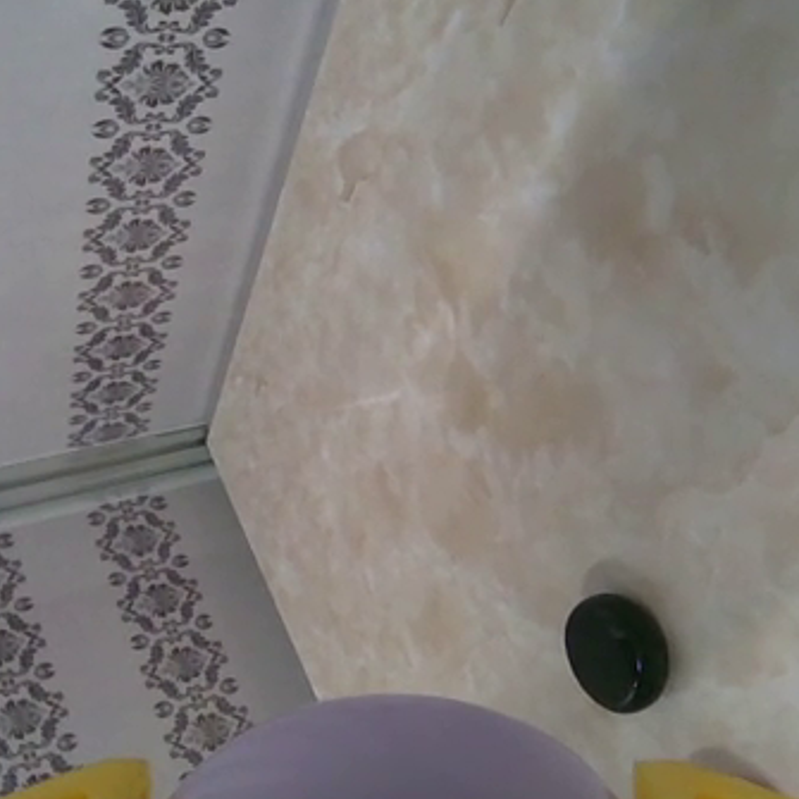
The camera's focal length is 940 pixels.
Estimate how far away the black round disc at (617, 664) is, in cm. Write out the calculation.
Physical span: about 4.7 cm
Opposite edges: (617, 595), (617, 711)
Span in pixels = 711 - 595 = 116 px
Depth = focal length * physical span / span in pixels = 940 * 4.7 / 116 = 38.1 cm
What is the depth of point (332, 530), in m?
0.626
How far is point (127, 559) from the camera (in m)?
0.808
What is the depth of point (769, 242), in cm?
29.2
